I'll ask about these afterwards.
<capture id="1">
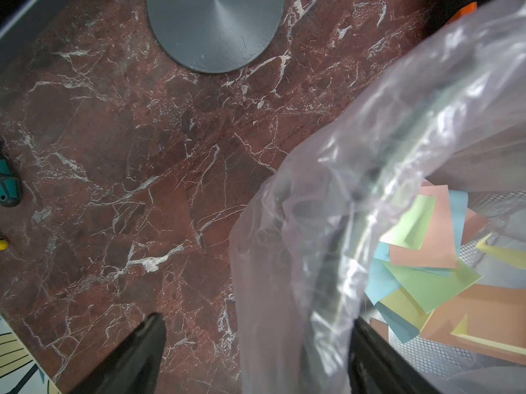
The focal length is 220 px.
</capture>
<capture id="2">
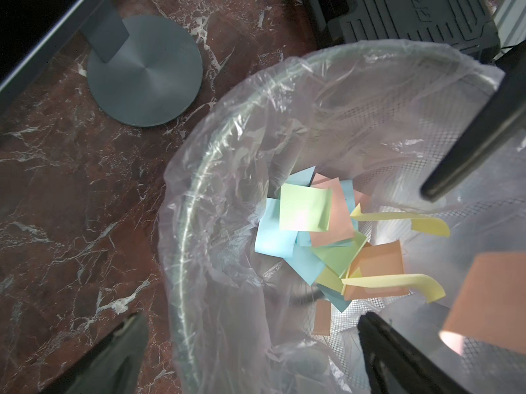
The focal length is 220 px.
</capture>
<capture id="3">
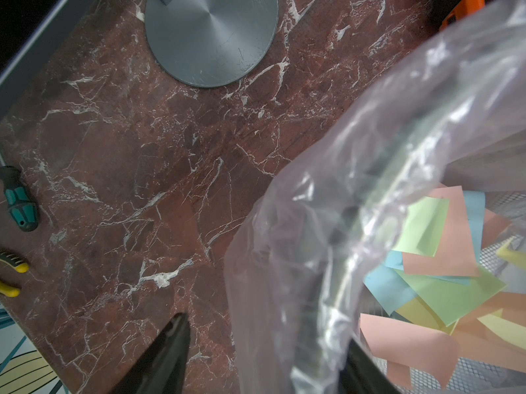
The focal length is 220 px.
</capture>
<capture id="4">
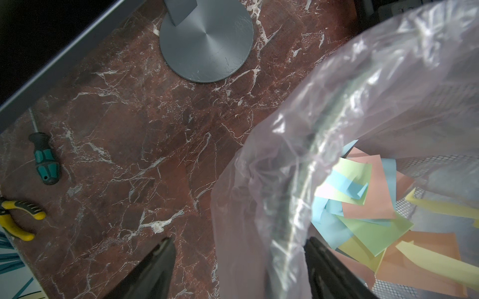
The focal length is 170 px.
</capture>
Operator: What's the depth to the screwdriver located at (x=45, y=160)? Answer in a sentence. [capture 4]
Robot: The camera is 31.3 centimetres from the screwdriver located at (x=45, y=160).
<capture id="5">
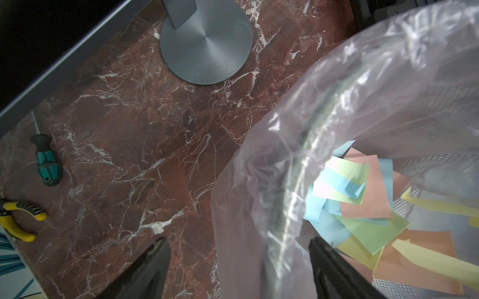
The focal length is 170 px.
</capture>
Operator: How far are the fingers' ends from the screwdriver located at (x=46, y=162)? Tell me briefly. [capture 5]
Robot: roughly 42.7 centimetres
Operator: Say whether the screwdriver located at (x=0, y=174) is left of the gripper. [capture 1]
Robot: yes
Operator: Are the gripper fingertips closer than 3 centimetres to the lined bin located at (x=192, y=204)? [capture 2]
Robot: no
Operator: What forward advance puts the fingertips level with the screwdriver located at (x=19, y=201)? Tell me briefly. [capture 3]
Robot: About 23.0 centimetres along the axis.
